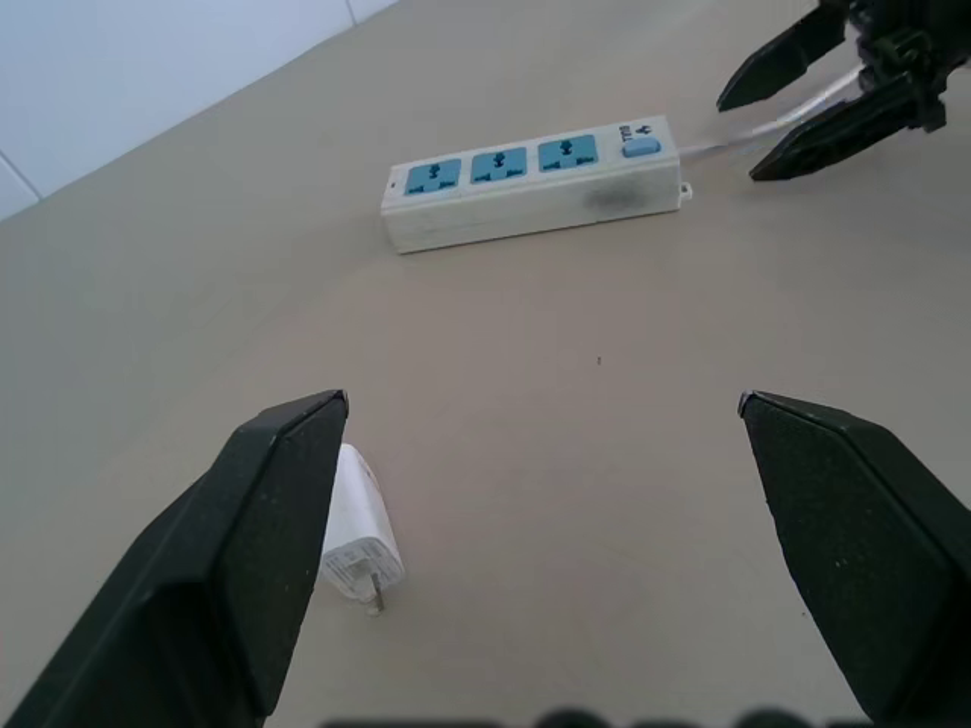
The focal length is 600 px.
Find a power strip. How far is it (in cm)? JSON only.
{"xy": [618, 170], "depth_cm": 32.1}
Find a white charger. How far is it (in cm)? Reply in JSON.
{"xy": [361, 564], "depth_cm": 20.9}
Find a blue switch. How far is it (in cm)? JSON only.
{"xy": [639, 147], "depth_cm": 32.2}
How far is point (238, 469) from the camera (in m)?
0.069
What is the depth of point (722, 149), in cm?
35.8
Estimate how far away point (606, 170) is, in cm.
32.2
